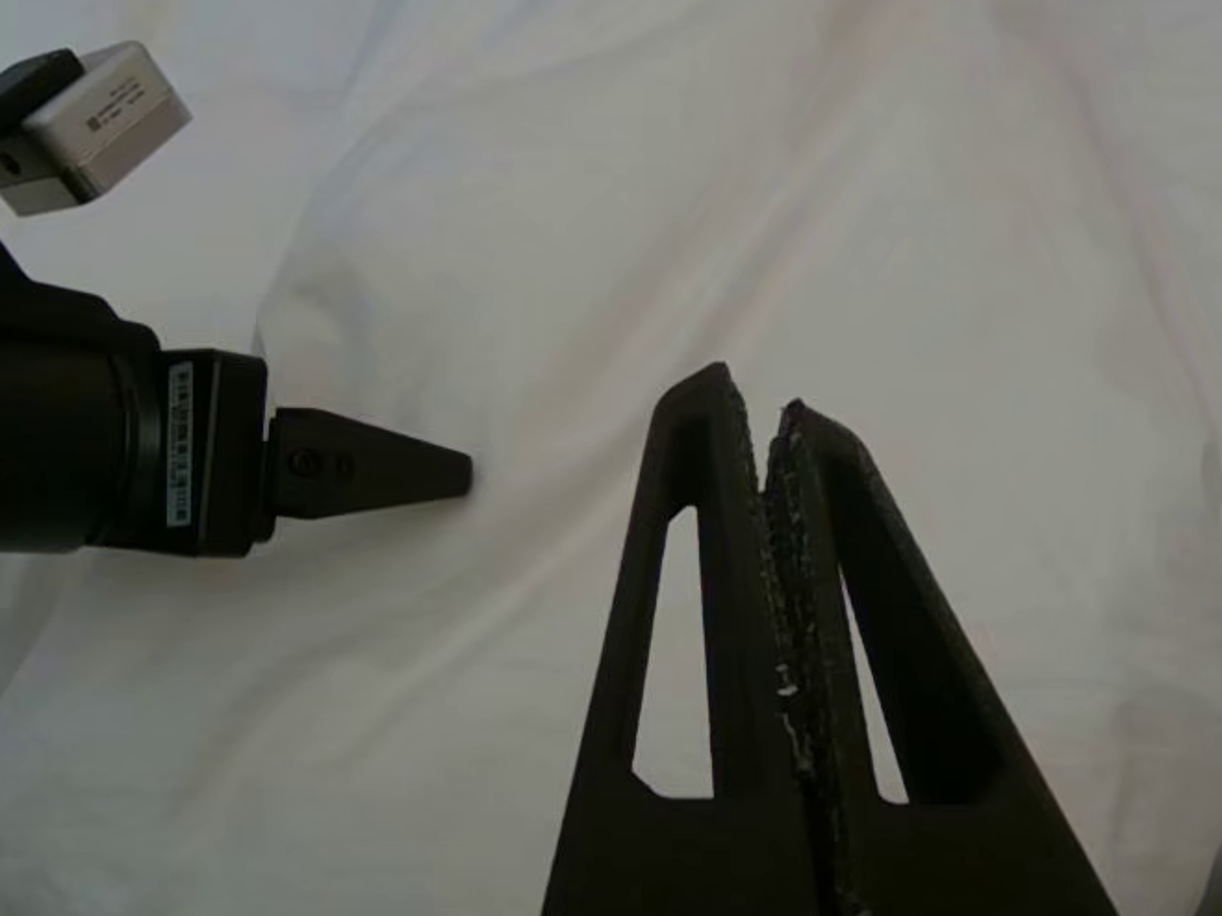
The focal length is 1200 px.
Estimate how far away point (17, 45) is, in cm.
65.6
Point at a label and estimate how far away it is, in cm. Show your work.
Location: (180, 371)
Edges: (179, 364), (179, 525)
Span in pixels = 525 − 364 = 161 px
True span ≈ 3.9 cm
Distance = focal length × true span / span in pixels = 1200 × 3.9 / 161 = 29.1 cm
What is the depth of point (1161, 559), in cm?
37.6
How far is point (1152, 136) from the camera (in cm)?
65.0
